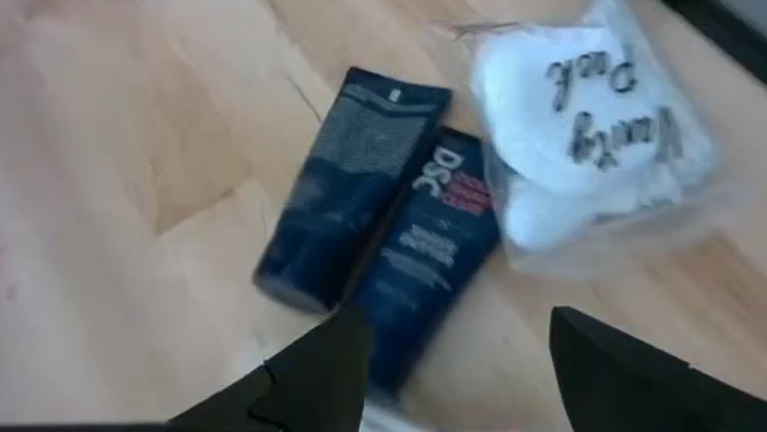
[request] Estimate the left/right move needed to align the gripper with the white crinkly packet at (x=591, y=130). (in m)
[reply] Estimate: 0.048 m right.
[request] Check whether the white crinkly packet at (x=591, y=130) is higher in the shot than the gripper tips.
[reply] Yes.
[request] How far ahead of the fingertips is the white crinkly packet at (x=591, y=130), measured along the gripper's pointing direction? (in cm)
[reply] Close to 6.8 cm.
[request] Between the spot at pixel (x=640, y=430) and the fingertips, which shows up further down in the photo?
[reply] In the photo, the spot at pixel (x=640, y=430) appears further down.
